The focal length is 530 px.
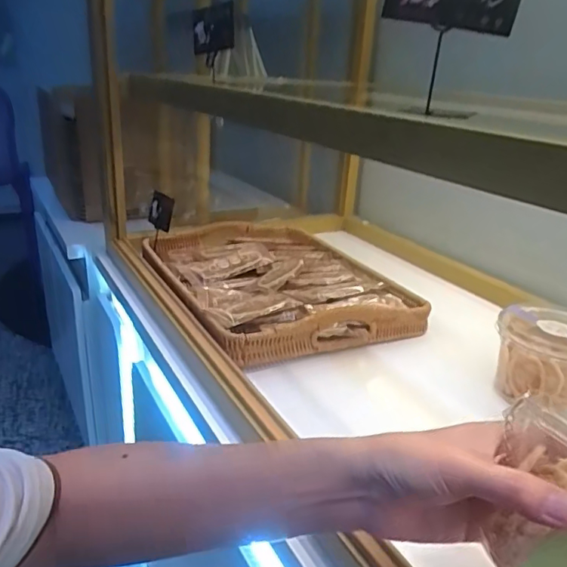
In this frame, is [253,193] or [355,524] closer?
[355,524]

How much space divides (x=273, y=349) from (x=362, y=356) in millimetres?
122

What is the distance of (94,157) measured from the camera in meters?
1.10

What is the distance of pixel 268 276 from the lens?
31.12 inches

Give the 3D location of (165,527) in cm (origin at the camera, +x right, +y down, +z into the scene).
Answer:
(-7.6, 15.8, 34.2)

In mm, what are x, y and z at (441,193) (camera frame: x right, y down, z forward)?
(296, -169, 1002)

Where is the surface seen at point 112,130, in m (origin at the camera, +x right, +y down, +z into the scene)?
(-0.301, -0.270, 0.940)

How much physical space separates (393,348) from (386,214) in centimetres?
45.6

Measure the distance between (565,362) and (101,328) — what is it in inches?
33.19

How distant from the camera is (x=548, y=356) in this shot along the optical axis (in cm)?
51.2

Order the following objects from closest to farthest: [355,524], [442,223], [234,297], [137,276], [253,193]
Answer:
[355,524] < [234,297] < [137,276] < [442,223] < [253,193]

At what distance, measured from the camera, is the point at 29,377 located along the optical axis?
1678 millimetres

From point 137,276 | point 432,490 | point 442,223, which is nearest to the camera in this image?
point 432,490

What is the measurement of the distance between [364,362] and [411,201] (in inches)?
18.94

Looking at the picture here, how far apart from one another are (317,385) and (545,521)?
39.0 centimetres

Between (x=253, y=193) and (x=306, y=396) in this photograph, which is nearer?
(x=306, y=396)

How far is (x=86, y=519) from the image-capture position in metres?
0.33

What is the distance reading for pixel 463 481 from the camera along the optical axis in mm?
266

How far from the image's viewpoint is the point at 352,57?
3.185ft

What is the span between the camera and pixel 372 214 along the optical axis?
109.9 cm

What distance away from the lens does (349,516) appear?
1.019ft

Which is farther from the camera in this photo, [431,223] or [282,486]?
[431,223]

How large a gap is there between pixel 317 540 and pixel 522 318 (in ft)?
1.20
